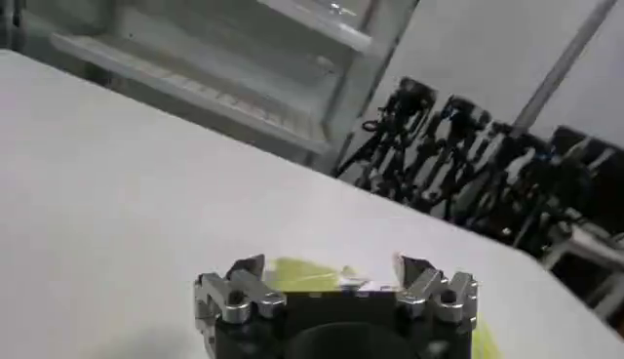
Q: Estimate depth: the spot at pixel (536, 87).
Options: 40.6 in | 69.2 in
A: 69.2 in
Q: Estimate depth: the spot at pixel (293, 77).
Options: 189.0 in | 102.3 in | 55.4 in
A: 55.4 in
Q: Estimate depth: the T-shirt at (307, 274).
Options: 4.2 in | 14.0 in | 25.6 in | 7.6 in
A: 14.0 in
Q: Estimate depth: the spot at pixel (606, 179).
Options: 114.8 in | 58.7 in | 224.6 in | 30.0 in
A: 58.7 in
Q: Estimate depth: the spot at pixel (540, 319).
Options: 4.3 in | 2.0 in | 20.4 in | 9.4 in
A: 20.4 in
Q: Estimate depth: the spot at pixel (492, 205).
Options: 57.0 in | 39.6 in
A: 57.0 in
